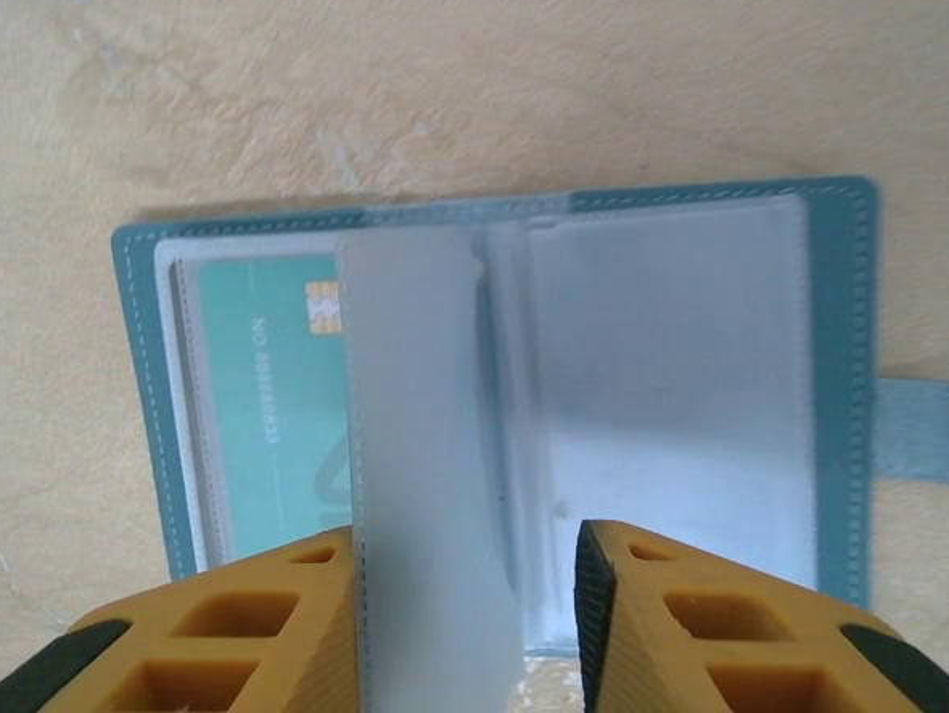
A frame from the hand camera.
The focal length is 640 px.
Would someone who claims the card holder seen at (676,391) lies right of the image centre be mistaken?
No.
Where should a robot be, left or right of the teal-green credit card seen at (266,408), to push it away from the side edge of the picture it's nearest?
Left.
